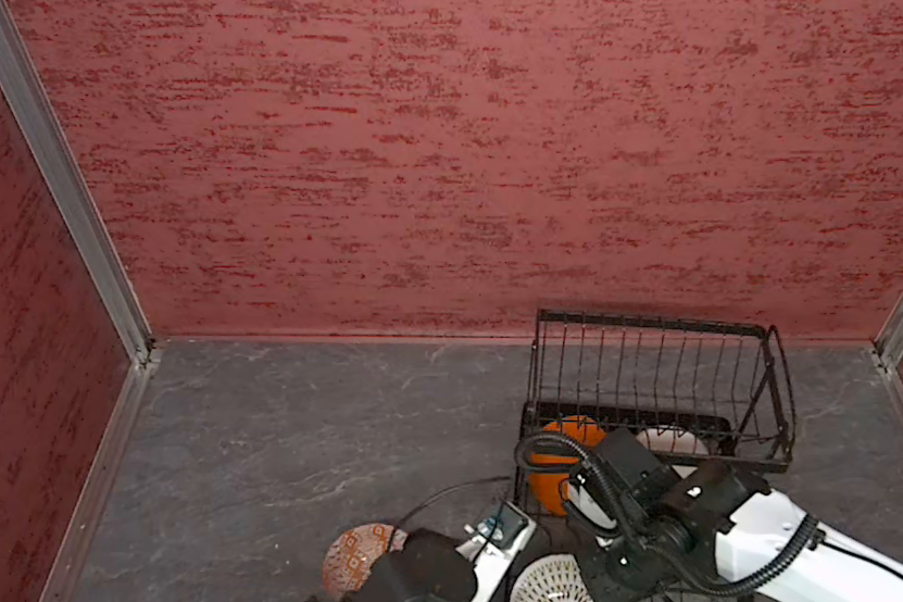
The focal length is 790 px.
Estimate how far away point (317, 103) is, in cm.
96.0
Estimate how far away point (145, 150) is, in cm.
102.0
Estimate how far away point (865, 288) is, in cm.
120.5
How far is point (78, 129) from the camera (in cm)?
99.5
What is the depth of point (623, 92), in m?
0.946
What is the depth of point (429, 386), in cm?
118.9
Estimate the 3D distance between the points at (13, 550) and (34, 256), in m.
0.365
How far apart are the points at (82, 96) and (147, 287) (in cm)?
30.2
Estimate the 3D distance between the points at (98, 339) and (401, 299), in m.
0.450
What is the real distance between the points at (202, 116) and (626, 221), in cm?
56.9
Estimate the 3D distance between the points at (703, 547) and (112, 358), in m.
0.991
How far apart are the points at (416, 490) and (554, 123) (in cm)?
50.5
